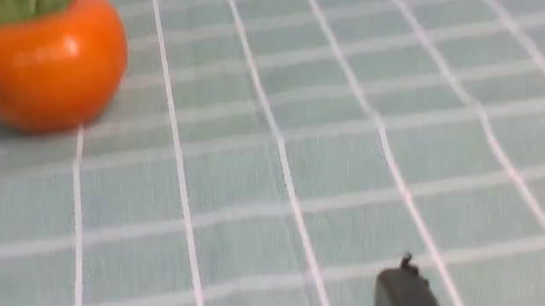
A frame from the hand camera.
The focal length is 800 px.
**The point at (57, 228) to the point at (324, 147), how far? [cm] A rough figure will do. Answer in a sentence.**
Measured point to point, the point at (57, 228) and the point at (324, 147) are 13 cm apart.

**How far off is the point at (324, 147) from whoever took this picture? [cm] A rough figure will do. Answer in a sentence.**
The point at (324, 147) appears at a camera distance of 38 cm.

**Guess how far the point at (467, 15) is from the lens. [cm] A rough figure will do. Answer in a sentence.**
Seen from the camera, the point at (467, 15) lies at a depth of 47 cm.

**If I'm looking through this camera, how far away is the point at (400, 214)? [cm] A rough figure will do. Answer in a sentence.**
From the lens, the point at (400, 214) is about 34 cm away.

